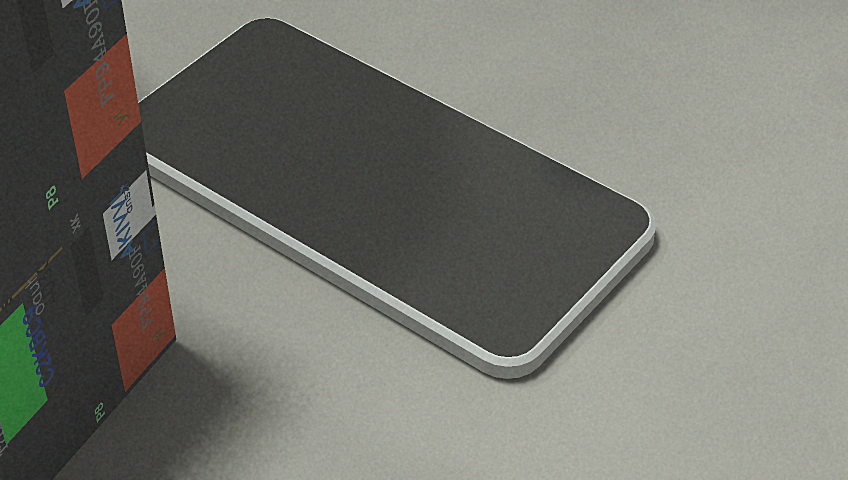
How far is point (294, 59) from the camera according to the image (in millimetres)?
527

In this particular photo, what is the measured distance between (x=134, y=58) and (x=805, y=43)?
217 millimetres

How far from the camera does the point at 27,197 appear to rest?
0.369 metres

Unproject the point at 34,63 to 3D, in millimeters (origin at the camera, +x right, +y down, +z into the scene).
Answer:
(-82, -37, 353)

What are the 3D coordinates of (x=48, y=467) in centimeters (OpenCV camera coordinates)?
(-9.4, 5.7, 41.9)

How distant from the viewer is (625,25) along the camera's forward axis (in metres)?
0.552

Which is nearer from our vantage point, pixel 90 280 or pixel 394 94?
pixel 90 280

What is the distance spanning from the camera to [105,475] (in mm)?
425

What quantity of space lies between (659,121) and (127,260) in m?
0.183

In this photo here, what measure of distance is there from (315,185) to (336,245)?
0.025 m

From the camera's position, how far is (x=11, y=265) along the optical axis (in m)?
0.373

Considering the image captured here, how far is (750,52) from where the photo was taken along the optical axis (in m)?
0.542

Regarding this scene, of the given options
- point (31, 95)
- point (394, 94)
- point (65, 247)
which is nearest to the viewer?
point (31, 95)

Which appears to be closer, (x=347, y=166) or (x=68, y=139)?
(x=68, y=139)

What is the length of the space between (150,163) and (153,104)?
0.081 feet

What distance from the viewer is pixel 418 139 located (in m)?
0.501

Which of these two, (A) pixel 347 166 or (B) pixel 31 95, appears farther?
(A) pixel 347 166

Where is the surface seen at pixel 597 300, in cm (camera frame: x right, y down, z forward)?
(4.8, 1.7, 46.2)

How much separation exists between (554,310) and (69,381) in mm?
130

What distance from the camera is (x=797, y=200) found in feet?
1.623

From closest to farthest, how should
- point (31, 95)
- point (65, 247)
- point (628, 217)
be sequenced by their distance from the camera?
point (31, 95) < point (65, 247) < point (628, 217)

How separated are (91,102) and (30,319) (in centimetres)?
5.3

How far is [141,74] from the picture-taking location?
1.754 feet
